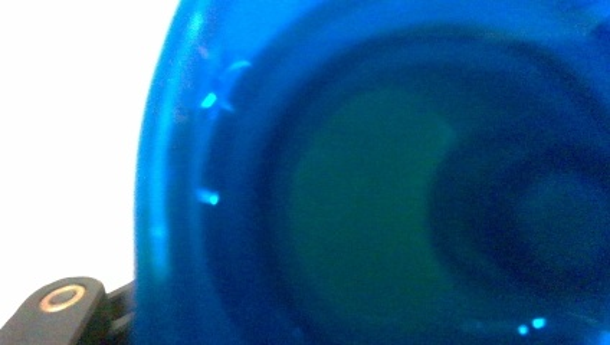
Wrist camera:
What depth would a depth sensor at the camera report for the spot at 133,85, in inches?
7.3
What depth would a depth sensor at the camera report for the spot at 92,115, in inches?
7.3
What depth would a depth sensor at the camera report for the spot at 147,30, in inches?
7.3
What depth would a depth sensor at the camera report for the spot at 9,102, in inches?
7.4
What depth would a depth sensor at the camera report for the spot at 30,59, in inches?
7.4
What depth would a depth sensor at the camera report for the spot at 33,55, in inches?
7.4
What distance is the spot at 105,144 from the camera at, in inches?
7.3
